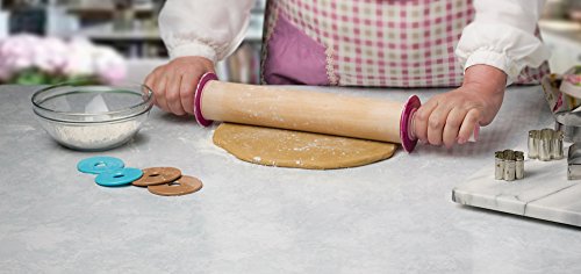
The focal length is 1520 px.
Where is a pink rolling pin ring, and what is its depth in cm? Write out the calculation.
Pixel: (407, 123)
Edges: (407, 151), (411, 95)
Size in pixels = sqrt((411 - 407)^2 + (151 - 95)^2) = 56 px
True size: about 7.2 cm
Distance = focal length * true size / size in pixels = 1520 * 7.2 / 56 = 195.4 cm
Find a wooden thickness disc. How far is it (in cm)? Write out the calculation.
Pixel: (177, 187)
Edges: (149, 190), (201, 182)
Size in pixels = sqrt((201 - 149)^2 + (190 - 182)^2) = 53 px
True size: about 6.4 cm
Distance = focal length * true size / size in pixels = 1520 * 6.4 / 53 = 183.5 cm
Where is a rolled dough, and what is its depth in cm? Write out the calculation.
Pixel: (298, 146)
Edges: (214, 139), (391, 156)
Size in pixels = sqrt((391 - 214)^2 + (156 - 139)^2) = 178 px
True size: about 22.7 cm
Distance = focal length * true size / size in pixels = 1520 * 22.7 / 178 = 193.8 cm
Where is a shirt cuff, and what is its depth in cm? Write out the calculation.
Pixel: (495, 63)
Edges: (468, 56), (519, 71)
Size in pixels = sqrt((519 - 468)^2 + (71 - 56)^2) = 53 px
True size: about 7.3 cm
Distance = focal length * true size / size in pixels = 1520 * 7.3 / 53 = 209.4 cm
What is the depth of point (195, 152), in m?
1.97
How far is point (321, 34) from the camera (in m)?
2.37
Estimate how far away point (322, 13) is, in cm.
235.5
